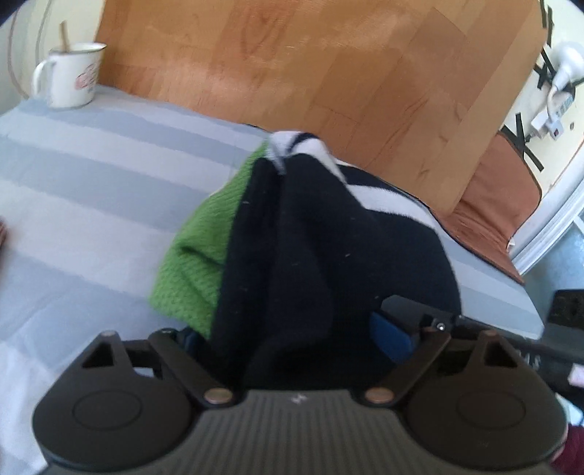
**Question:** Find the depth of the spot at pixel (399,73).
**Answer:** 35.1 centimetres, roughly.

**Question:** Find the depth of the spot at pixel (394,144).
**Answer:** 44.0 centimetres, roughly.

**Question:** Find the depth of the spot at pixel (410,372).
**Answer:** 6.7 centimetres, roughly.

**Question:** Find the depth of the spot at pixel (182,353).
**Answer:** 7.7 centimetres, roughly.

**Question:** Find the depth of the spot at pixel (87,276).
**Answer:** 12.6 centimetres, roughly.

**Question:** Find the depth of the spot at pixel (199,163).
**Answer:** 24.8 centimetres, roughly.

